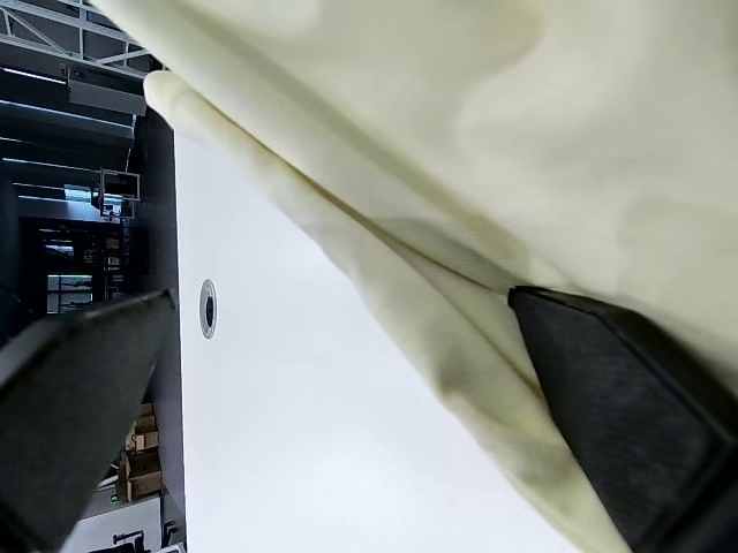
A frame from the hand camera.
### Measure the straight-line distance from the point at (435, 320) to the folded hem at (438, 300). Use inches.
0.2 inches

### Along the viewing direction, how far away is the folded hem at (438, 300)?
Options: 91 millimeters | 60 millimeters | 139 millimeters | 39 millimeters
91 millimeters

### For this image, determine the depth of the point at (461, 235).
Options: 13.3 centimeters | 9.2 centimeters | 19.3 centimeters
9.2 centimeters

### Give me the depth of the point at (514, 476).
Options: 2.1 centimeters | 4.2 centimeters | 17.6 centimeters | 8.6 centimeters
8.6 centimeters

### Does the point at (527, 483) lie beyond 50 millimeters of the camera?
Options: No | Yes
Yes

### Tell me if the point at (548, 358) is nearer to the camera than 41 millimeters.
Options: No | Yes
No

